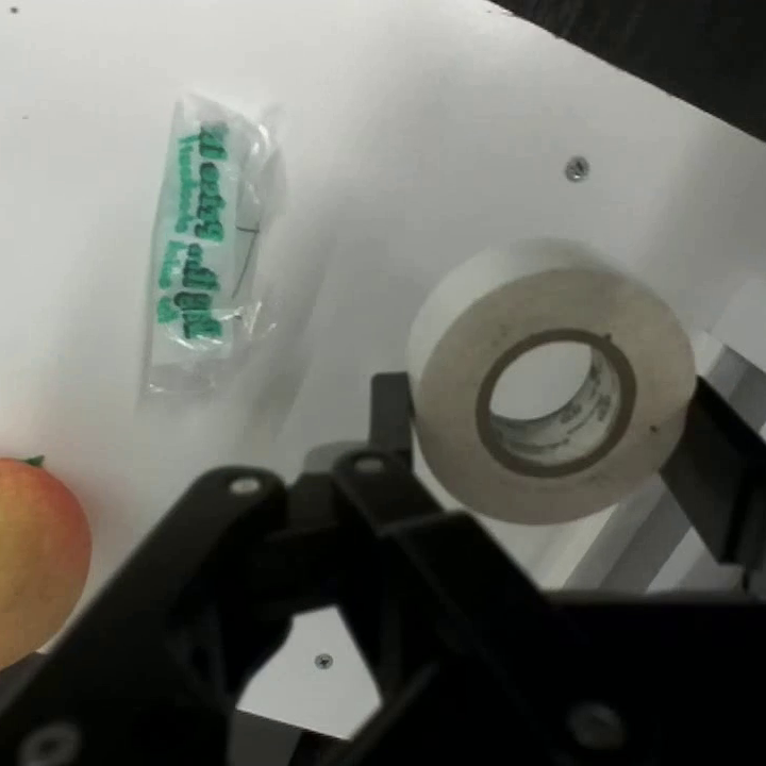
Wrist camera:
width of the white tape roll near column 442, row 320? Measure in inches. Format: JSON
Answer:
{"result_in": 2.2}
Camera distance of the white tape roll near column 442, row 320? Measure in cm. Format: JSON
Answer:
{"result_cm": 15.5}
